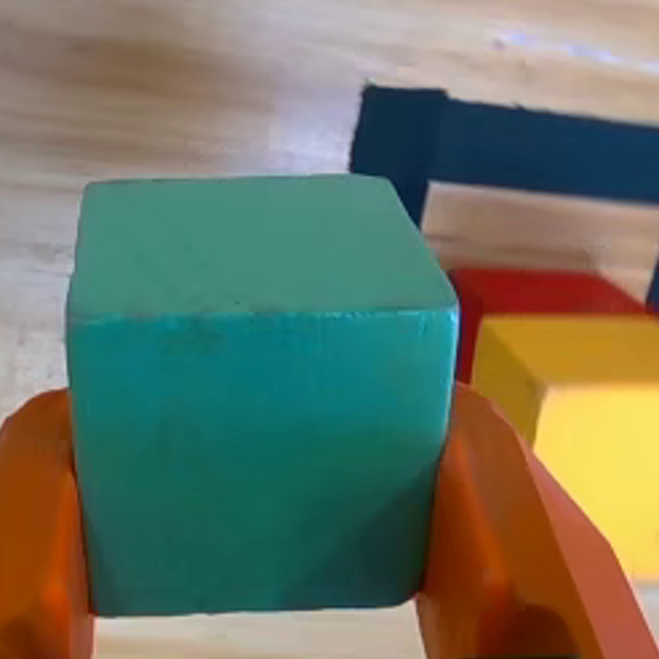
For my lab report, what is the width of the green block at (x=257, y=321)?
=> 4 centimetres.
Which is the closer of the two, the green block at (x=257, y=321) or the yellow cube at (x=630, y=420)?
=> The green block.
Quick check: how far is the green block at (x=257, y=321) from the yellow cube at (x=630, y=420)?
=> 12 centimetres.
